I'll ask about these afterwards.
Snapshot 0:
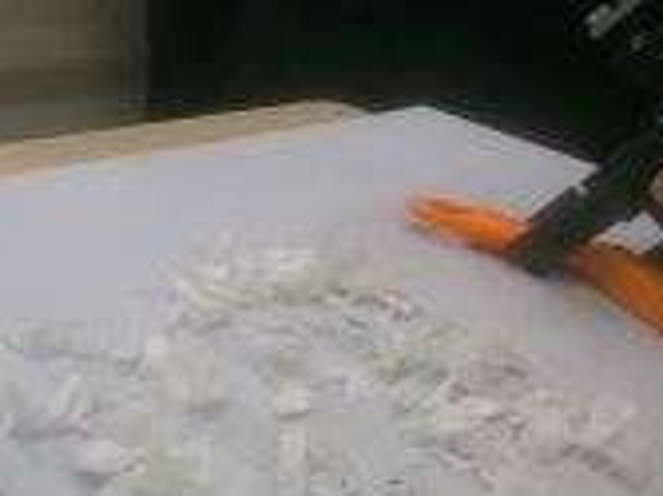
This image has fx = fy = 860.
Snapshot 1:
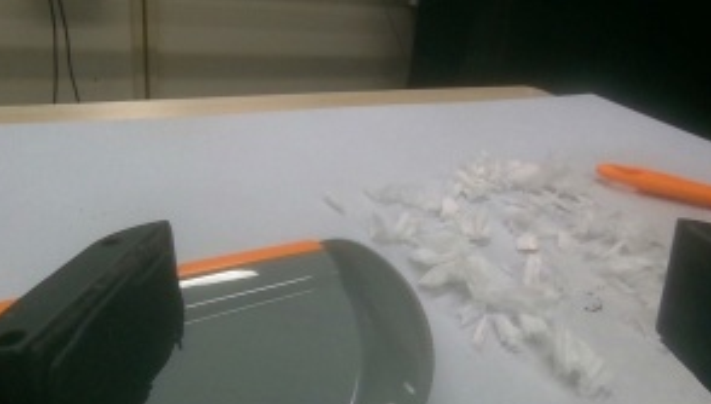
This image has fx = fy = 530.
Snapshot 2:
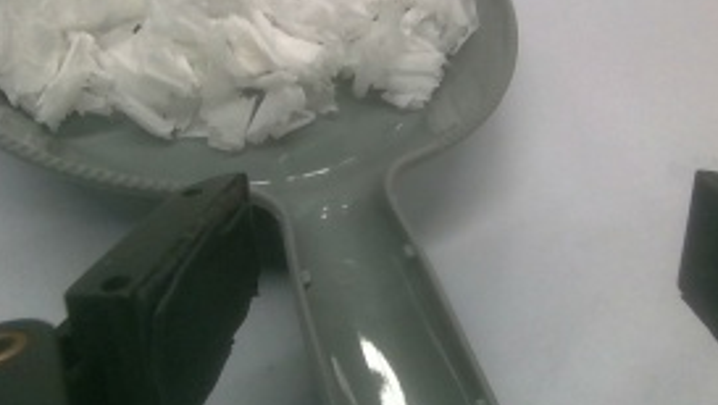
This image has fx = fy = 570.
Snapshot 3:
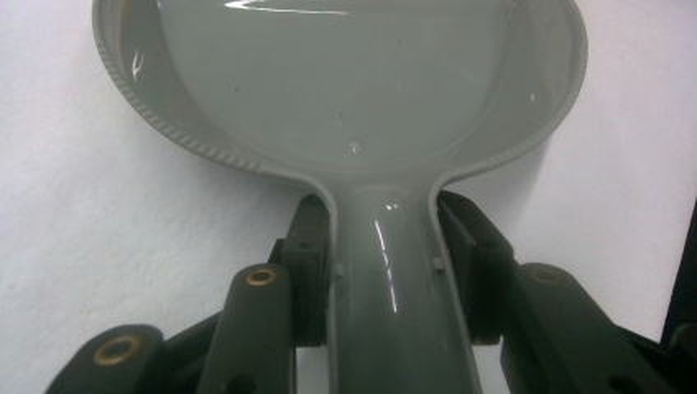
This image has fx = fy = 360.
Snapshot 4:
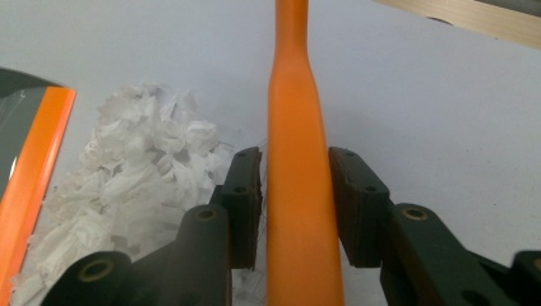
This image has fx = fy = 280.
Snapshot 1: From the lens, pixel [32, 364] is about 0.06 meters away.
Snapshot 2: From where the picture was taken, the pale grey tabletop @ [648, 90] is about 0.22 meters away.
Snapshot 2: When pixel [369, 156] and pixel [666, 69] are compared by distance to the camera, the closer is pixel [369, 156].
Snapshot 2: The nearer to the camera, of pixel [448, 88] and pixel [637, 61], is pixel [448, 88].
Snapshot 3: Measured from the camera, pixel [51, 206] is 0.12 meters away.
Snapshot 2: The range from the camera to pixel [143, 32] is 0.17 meters.
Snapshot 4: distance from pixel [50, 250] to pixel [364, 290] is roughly 0.15 meters
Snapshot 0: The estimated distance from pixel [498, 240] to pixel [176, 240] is 0.17 meters.
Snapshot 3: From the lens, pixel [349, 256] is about 0.08 meters away.
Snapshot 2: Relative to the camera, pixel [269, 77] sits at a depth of 0.17 meters.
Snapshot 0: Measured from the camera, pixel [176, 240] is 0.42 meters away.
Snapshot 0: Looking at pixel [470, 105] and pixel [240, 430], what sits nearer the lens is pixel [240, 430].
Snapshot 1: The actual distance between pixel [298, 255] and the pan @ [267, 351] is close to 0.07 meters.
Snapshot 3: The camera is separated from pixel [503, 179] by 0.16 meters.
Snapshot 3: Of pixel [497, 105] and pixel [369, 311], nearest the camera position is pixel [369, 311].
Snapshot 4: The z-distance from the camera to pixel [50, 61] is 0.22 meters.
